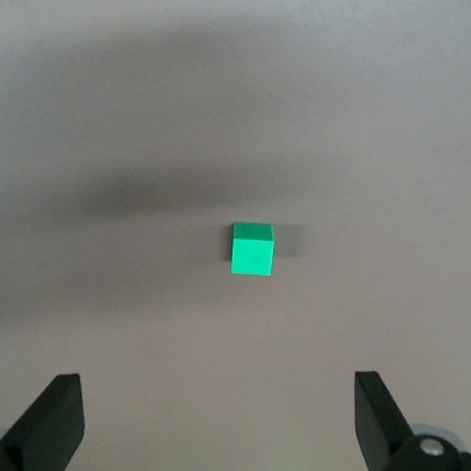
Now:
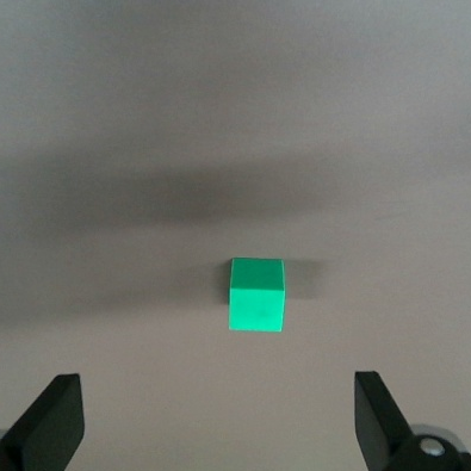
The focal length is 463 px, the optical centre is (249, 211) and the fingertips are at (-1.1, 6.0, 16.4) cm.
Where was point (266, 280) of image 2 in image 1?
[260, 235]
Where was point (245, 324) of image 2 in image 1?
[243, 268]
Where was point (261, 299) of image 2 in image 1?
[256, 248]
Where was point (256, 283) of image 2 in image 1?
[252, 236]
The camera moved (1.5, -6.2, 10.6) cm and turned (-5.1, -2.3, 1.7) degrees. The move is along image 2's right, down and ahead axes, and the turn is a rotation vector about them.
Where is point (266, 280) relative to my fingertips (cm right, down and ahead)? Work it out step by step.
Match in image 1: (260, 235)
Lens distortion: small
Without the rotation = (260, 235) rotated by (5.1, 2.3, -1.7) degrees = (279, 193)
Shift in y = 193 - 280 = -87 px
Pixels from centre = 193 - 211 = -18 px
Depth = (focal length * move down - pixels from centre * move ahead) / shift = (463 * (-6.2) - (-18) * 10.6) / (-87) = (-2870.6 - (-190.8)) / (-87) = -2679.8 / (-87) = 30.8 cm
Right of the camera = (x - centre x) * depth / focal length = (266 - 249) * 30.8 / 463 = 1.1 cm
Down from the camera = (y - centre y) * depth / focal length = (280 - 211) * 30.8 / 463 = 4.6 cm
Offset = (right, down, depth) - fingertips = (1.1, 4.6, 30.8) - (-1.1, 6.0, 16.4) = (2.2, -1.4, 14.4) cm
Between the fingers? no
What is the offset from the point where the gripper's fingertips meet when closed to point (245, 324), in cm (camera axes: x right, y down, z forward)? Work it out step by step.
Match in image 1: (243, 268)
Lens distortion: small
Without the rotation = (243, 268) rotated by (5.1, 2.3, -1.7) degrees = (263, 226)
Shift in y = 226 - 324 = -98 px
Pixels from centre = 226 - 211 = 15 px
Depth = (focal length * move down - pixels from centre * move ahead) / shift = (463 * (-6.2) - 15 * 10.6) / (-98) = (-2870.6 - 159) / (-98) = -3029.6 / (-98) = 30.9 cm
Right of the camera = (x - centre x) * depth / focal length = (245 - 249) * 30.9 / 463 = -0.3 cm
Down from the camera = (y - centre y) * depth / focal length = (324 - 211) * 30.9 / 463 = 7.5 cm
Offset = (right, down, depth) - fingertips = (-0.3, 7.5, 30.9) - (-1.1, 6.0, 16.4) = (0.8, 1.5, 14.5) cm
Between the fingers? no
